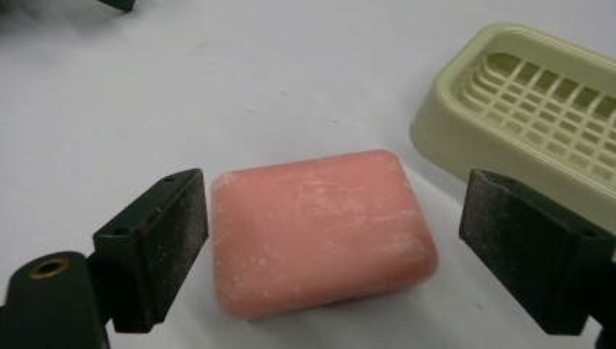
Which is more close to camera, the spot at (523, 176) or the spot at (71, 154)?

the spot at (523, 176)

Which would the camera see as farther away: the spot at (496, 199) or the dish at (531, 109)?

the dish at (531, 109)

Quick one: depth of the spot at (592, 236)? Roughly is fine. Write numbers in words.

sixty-three millimetres

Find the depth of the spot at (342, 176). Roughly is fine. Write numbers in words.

one hundred twenty-one millimetres

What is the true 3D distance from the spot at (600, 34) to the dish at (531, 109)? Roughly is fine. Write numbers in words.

one hundred twenty-five millimetres

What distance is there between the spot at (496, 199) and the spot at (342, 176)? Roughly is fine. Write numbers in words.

fifty-three millimetres

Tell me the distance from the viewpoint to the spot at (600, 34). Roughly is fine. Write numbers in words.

two hundred twenty millimetres

